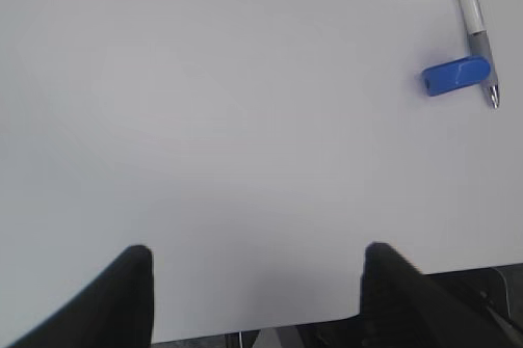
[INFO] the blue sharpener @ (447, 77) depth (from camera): 34.2 cm
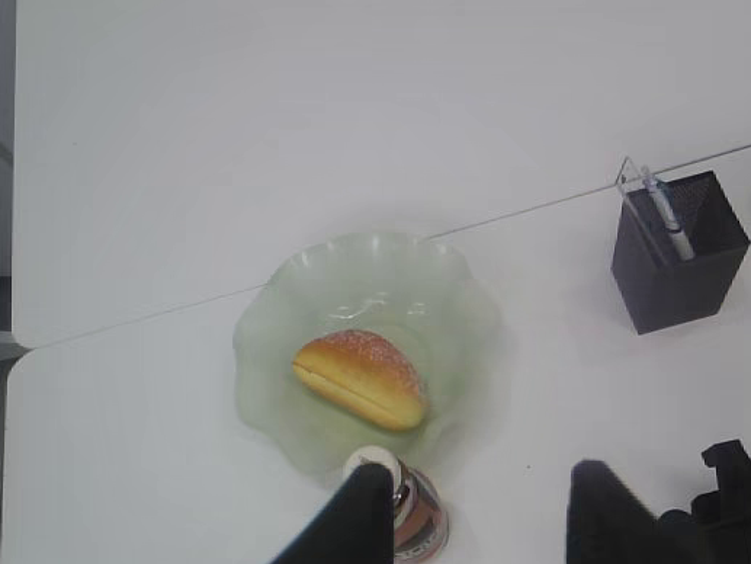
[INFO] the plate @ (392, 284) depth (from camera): 63.1 cm
